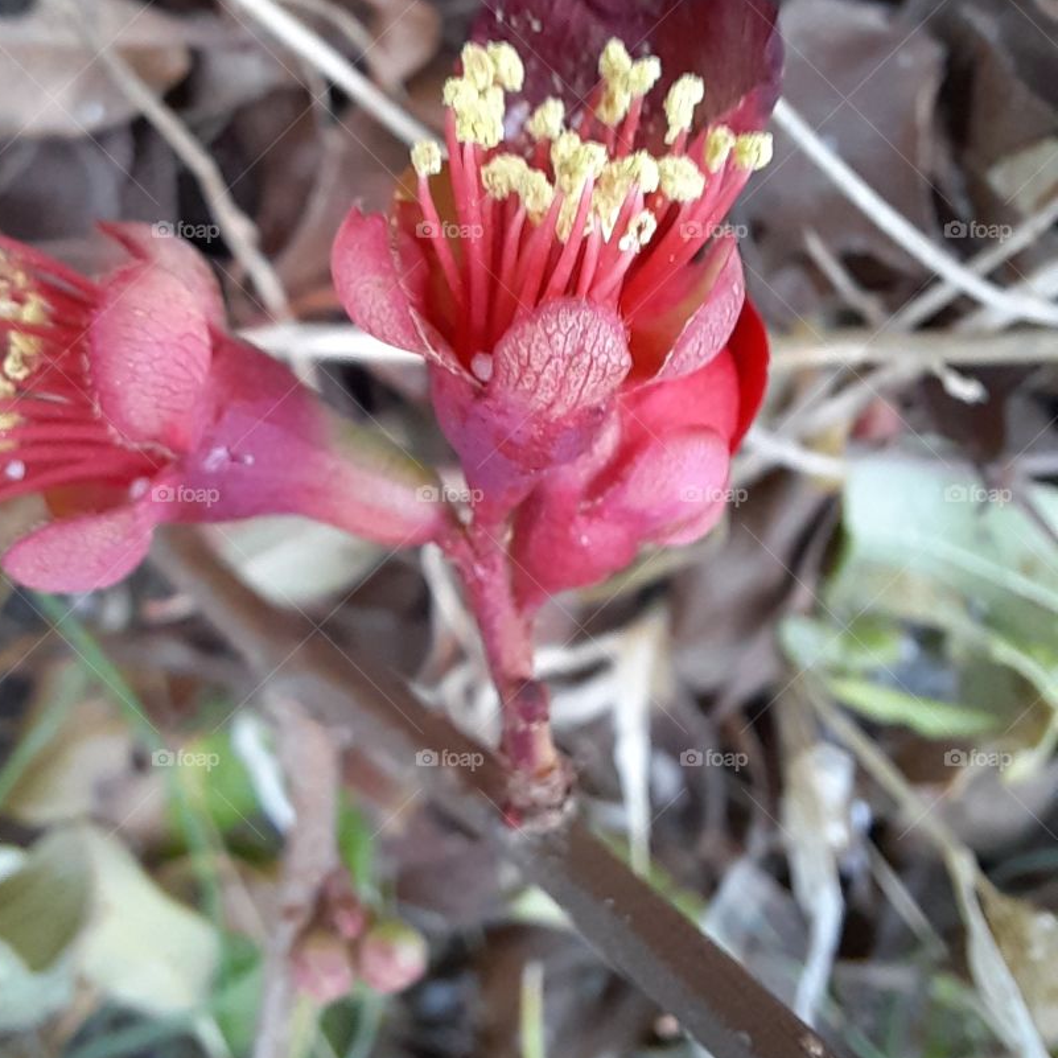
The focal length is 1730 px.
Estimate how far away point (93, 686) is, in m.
0.173
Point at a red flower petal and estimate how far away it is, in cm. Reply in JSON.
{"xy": [151, 357], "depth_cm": 11.0}
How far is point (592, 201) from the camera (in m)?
0.106
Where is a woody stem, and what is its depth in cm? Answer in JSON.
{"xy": [506, 647], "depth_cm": 11.6}
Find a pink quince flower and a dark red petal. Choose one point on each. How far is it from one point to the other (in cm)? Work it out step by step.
Pink quince flower: pixel (581, 258), depth ≈ 11.2 cm
Dark red petal: pixel (645, 24), depth ≈ 11.5 cm
Gap in the image plane ≈ 1.6 cm
Depth gap = 11.5 - 11.2 = 0.3 cm
Total distance = √(gap in the image plane² + depth gap²) = √(1.6² + 0.3²) = 1.6 cm
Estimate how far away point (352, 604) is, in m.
0.171
